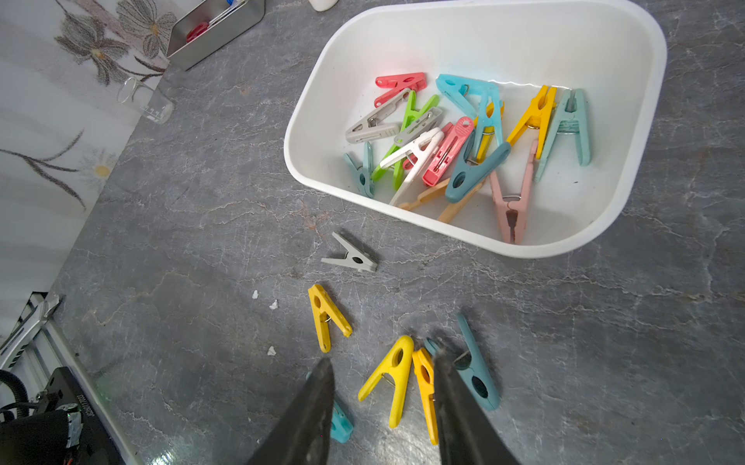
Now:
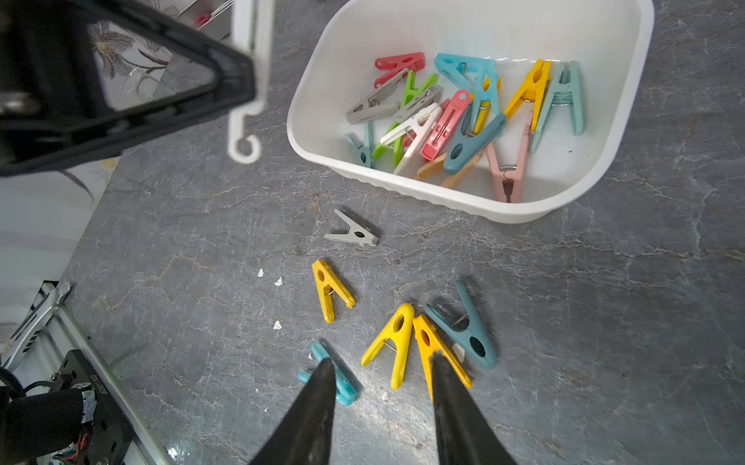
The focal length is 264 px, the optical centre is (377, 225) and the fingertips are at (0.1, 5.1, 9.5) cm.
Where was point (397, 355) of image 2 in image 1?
[395, 391]
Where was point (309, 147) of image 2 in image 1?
[306, 169]
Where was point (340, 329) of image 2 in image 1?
[337, 359]
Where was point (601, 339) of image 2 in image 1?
[608, 383]
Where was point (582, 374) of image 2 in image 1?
[589, 420]
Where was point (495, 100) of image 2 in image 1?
[499, 126]
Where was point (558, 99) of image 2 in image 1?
[563, 127]
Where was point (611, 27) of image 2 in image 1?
[621, 58]
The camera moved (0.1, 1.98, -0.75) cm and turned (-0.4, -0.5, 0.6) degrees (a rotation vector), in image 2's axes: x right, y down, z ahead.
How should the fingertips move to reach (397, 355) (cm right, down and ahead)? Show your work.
Match in image 1: (395, 391)
Lens distortion: small
Without the rotation = (395, 391) rotated by (0.4, 0.5, -0.6) degrees = (399, 388)
Disparity in y = 388 − 355 = 33 px
Pixels from centre = 388 − 225 = 163 px
Depth = (focal length × move down − pixels from centre × move ahead) / disparity = (264 × 1.98 − 163 × (-0.75)) / 33 = (522.72 − (-122.25)) / 33 = 644.97 / 33 = 19.5 cm
Right of the camera ≈ 1.5 cm
Down from the camera ≈ 9.0 cm
From the fingertips = (right, down, depth) − fingertips = (1.5, 9.0, 19.5) − (0.1, 5.1, 9.5) = (1.4, 3.9, 10.0) cm
Between the fingers? no
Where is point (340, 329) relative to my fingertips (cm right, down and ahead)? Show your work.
Match in image 1: (337, 359)
Lens distortion: small, but non-square pixels can throw off triangulation
Depth ≈ 24.2 cm
Right of the camera ≈ -3.4 cm
Down from the camera ≈ 9.0 cm
From the fingertips = (right, down, depth) − fingertips = (-3.4, 9.0, 24.2) − (0.1, 5.1, 9.5) = (-3.5, 3.9, 14.7) cm
Between the fingers? no
